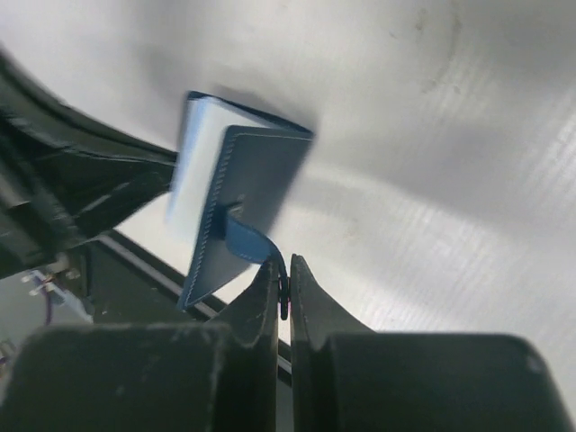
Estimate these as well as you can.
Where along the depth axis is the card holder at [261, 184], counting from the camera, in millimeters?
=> approximately 194 millimeters
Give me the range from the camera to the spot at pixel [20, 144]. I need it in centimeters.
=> approximately 14.9 centimeters
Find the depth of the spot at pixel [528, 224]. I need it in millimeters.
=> approximately 178 millimeters
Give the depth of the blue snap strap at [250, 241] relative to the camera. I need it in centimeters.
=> approximately 16.1 centimeters
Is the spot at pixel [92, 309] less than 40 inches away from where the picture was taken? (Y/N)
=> Y
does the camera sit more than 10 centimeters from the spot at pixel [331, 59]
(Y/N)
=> Y
